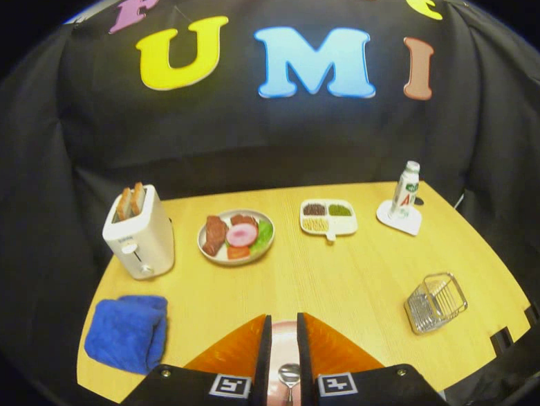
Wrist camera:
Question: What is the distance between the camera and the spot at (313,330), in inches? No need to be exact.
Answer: 4 in

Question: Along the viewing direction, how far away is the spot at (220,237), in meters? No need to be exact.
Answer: 0.52 m

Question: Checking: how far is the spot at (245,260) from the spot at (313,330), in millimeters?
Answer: 374 mm

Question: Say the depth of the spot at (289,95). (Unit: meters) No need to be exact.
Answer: 0.55 m

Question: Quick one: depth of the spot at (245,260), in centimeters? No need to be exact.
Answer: 47 cm

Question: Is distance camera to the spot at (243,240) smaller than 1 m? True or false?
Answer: true

